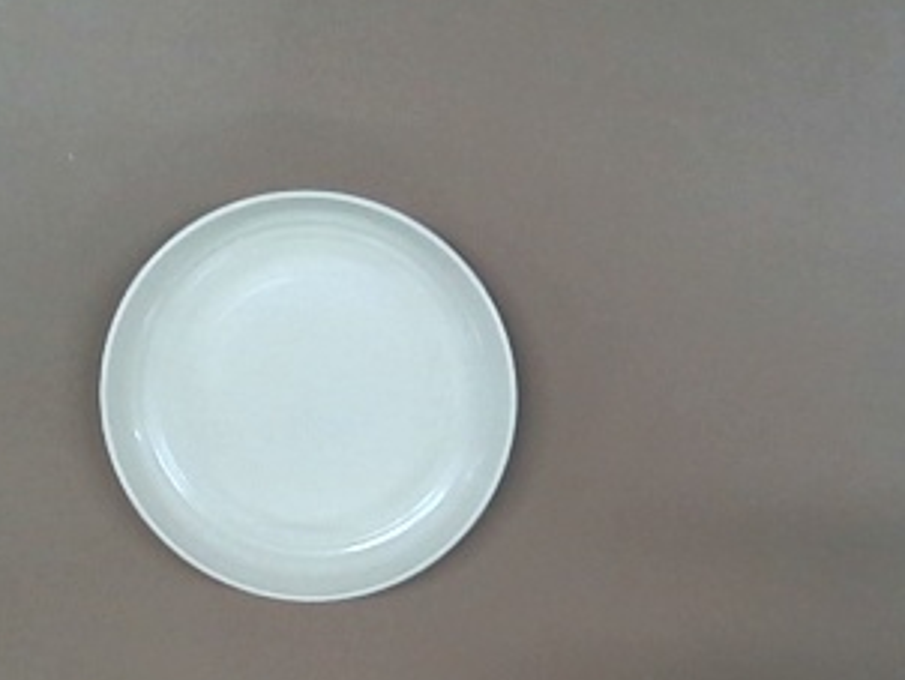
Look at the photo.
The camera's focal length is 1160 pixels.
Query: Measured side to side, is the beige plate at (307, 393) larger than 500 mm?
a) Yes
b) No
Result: b
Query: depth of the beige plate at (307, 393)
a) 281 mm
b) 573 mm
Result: b
